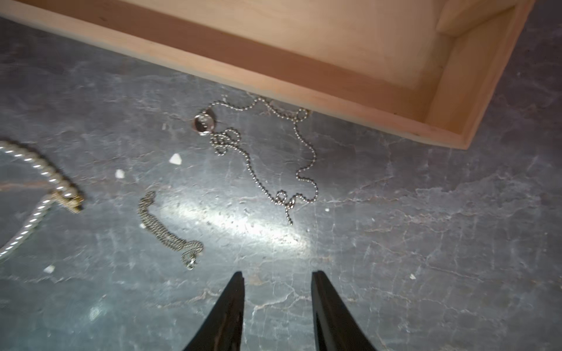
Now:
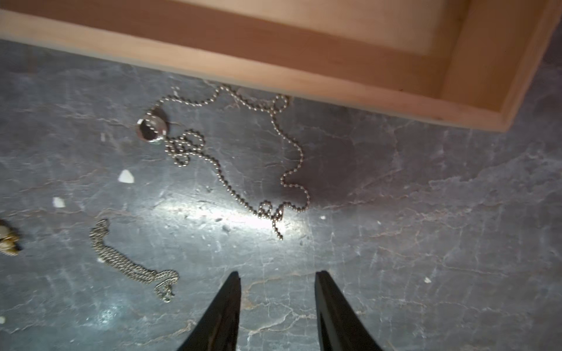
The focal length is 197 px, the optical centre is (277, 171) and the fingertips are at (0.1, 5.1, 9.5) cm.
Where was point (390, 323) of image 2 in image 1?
[378, 314]
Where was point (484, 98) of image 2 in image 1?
[451, 124]
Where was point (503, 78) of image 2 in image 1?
[465, 111]
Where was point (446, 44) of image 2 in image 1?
[431, 83]
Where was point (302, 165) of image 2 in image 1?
[314, 164]
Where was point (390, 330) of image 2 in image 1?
[378, 321]
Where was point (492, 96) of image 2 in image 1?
[457, 123]
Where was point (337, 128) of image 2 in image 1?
[344, 138]
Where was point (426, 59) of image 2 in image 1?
[415, 92]
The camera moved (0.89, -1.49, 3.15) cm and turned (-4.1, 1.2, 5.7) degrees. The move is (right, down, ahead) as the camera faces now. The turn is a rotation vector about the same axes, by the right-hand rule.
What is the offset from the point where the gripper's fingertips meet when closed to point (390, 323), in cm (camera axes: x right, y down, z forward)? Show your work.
Same point in image 1: (378, 314)
Lens distortion: small
With the camera's turn undone = (378, 314) rotated by (4.1, -1.2, -5.7) degrees = (381, 282)
Disparity in y = 282 - 323 = -41 px
Pixels from centre = 282 - 171 = 111 px
Depth = (focal length · move down - pixels from centre · move ahead) / disparity = (197 · (-1.49) - 111 · 3.15) / (-41) = (-293.53 - 349.65) / (-41) = -643.18 / (-41) = 15.7 cm
Right of the camera ≈ 9.0 cm
Down from the camera ≈ 11.3 cm
From the fingertips = (right, down, depth) - fingertips = (9.0, 11.3, 15.7) - (0.1, 5.1, 9.5) = (8.9, 6.2, 6.2) cm
Would closing now pinch that exact spot? no
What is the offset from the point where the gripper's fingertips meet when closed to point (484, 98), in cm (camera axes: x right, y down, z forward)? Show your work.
Same point in image 1: (451, 124)
Lens distortion: small
With the camera's turn undone = (451, 124) rotated by (4.1, -1.2, -5.7) degrees = (441, 93)
Disparity in x = 441 - 484 = -43 px
Pixels from centre = 441 - 277 = 164 px
Depth = (focal length · move right - pixels from centre · move ahead) / disparity = (197 · 0.89 - 164 · 3.15) / (-43) = (175.33 - 516.6) / (-43) = -341.27 / (-43) = 7.9 cm
Right of the camera ≈ 8.3 cm
Down from the camera ≈ -2.8 cm
From the fingertips = (right, down, depth) - fingertips = (8.3, -2.8, 7.9) - (0.1, 5.1, 9.5) = (8.2, -7.9, -1.6) cm
Would closing now pinch that exact spot? no
